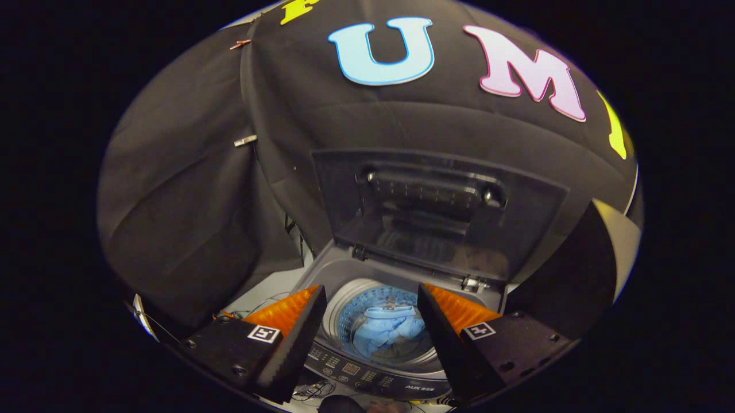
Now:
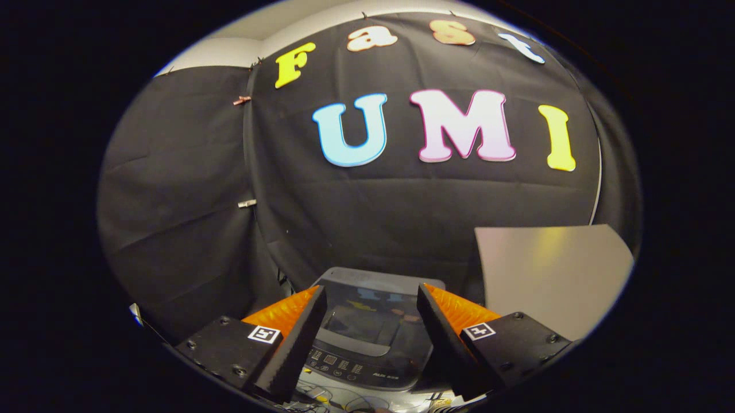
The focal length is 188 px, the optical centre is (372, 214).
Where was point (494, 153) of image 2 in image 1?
[567, 109]
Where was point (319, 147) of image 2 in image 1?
[337, 66]
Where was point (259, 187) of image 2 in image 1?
[259, 121]
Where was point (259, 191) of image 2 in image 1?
[259, 125]
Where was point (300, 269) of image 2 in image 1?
[310, 212]
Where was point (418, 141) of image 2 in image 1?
[478, 69]
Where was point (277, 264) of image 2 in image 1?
[283, 208]
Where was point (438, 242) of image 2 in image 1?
hidden
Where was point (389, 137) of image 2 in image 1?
[438, 57]
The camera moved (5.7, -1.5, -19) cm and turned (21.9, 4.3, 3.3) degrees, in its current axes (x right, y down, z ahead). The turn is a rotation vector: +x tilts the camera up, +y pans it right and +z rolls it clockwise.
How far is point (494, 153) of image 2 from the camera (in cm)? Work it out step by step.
Match in image 1: (567, 109)
Lens distortion: too large to triangulate
Depth ≈ 51.5 cm
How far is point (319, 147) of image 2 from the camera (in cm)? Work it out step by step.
Match in image 1: (337, 66)
Lens distortion: too large to triangulate
Depth ≈ 74.0 cm
